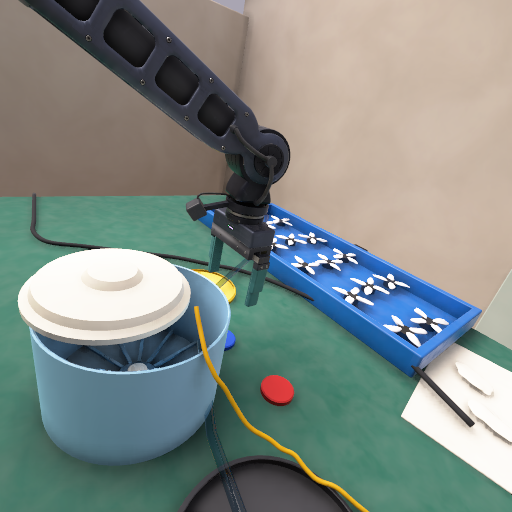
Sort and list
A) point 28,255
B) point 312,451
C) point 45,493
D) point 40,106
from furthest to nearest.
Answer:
1. point 40,106
2. point 28,255
3. point 312,451
4. point 45,493

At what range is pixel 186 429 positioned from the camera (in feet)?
1.409

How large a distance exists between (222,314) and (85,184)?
172.3 cm

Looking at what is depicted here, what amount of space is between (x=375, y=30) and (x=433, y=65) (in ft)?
1.128

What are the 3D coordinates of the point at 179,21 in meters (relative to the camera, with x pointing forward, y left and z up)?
(1.767, 0.435, 1.334)

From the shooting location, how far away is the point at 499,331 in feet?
3.722

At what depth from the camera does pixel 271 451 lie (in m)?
0.453

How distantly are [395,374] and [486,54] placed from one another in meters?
1.197

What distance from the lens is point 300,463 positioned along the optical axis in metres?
0.405

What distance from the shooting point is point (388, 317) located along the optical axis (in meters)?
0.841

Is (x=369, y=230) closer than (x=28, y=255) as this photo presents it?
No

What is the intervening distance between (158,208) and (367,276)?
0.852m

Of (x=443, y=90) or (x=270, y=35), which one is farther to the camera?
(x=270, y=35)

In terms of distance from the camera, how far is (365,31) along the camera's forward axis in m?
1.434

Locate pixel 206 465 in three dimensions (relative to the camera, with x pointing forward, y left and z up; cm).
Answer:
(41.8, 6.7, -28.2)

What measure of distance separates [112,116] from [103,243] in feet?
3.938

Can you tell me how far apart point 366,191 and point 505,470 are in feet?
4.063

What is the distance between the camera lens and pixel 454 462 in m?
0.495

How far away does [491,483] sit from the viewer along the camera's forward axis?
47.5 centimetres

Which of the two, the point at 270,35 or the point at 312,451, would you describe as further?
the point at 270,35

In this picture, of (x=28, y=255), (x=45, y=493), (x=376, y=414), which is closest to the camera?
(x=45, y=493)

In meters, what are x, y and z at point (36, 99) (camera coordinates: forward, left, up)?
(1.536, 1.085, 0.773)

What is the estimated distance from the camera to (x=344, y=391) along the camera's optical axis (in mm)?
584
